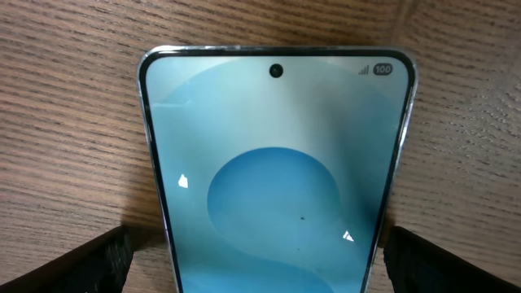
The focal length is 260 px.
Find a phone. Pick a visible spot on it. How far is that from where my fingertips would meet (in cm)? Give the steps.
Where the fingertips would meet: at (258, 240), depth ≈ 9.5 cm
Phone: at (278, 121), depth ≈ 7.3 cm
Forward = object depth − fingertip depth = 7.3 − 9.5 = -2.2 cm
Right of the fingertips ≈ 0.6 cm
Down from the fingertips ≈ -4.1 cm
Straight-line distance = √(forward² + right² + down²) = √((-2.2)² + 0.6² + (-4.1)²) = 4.7 cm
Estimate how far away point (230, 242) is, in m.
0.091
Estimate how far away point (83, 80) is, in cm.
7.5
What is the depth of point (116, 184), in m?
0.089
